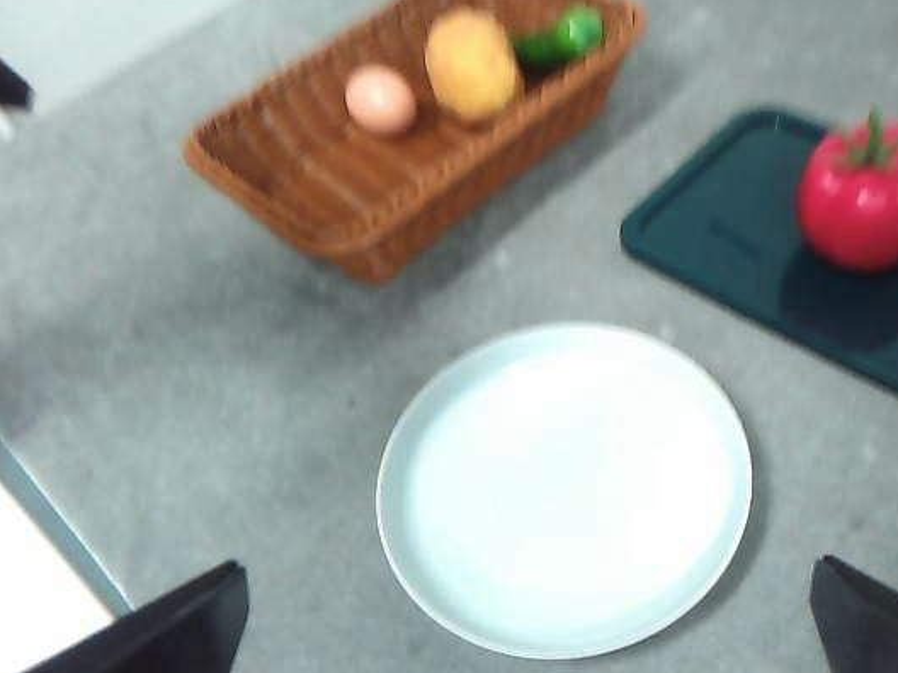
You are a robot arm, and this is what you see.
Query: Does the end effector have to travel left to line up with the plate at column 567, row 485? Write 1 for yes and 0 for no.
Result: 0
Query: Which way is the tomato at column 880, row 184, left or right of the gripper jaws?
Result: right
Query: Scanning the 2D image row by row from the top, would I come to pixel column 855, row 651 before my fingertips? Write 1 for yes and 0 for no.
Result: 0
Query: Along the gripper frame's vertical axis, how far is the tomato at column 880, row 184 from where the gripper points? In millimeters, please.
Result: up by 32
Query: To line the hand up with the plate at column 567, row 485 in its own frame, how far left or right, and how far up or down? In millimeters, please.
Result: right by 19, down by 111
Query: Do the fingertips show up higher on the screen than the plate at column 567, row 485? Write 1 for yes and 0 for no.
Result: 0
